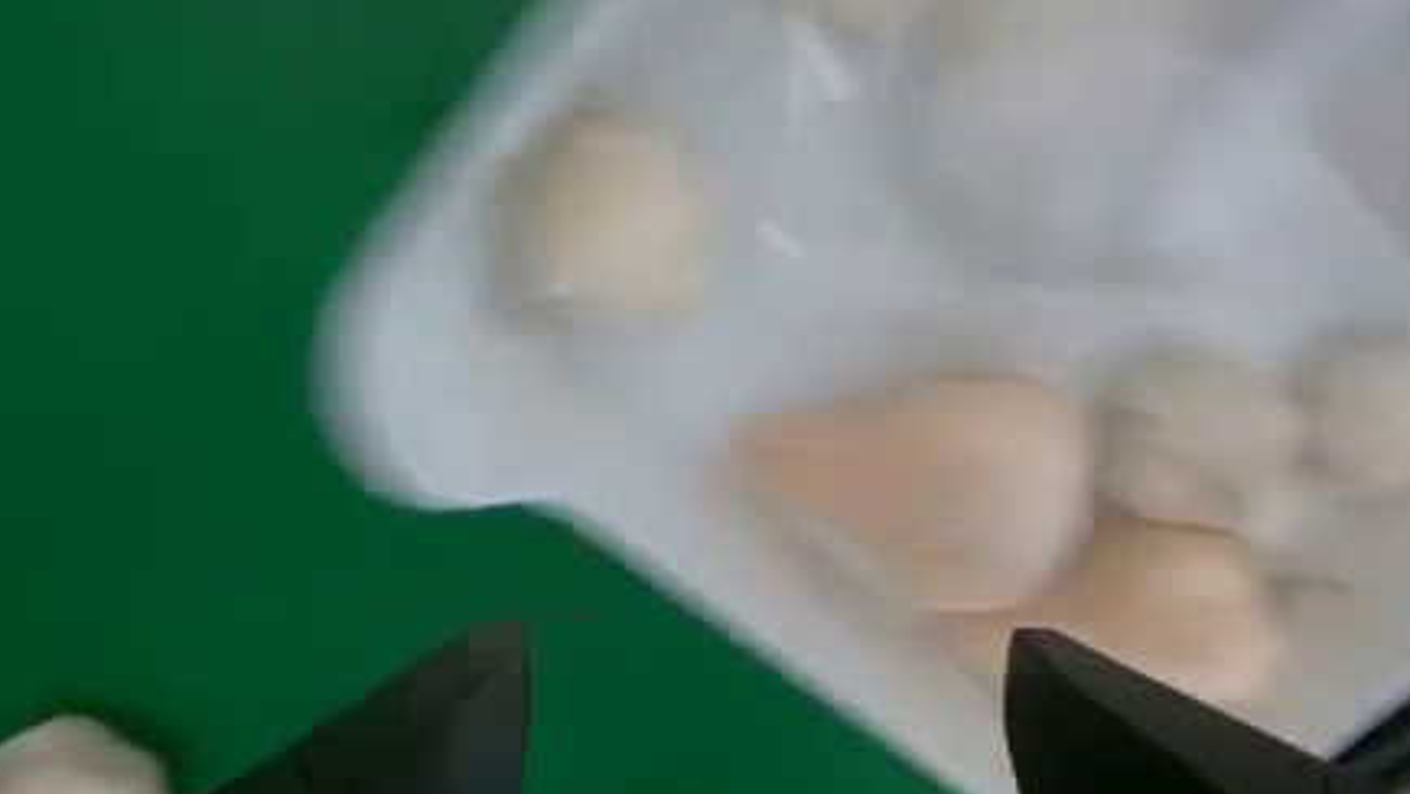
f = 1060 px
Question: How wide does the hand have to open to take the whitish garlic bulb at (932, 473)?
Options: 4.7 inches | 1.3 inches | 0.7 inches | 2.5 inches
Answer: 2.5 inches

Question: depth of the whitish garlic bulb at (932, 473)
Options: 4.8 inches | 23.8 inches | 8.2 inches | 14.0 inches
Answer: 8.2 inches

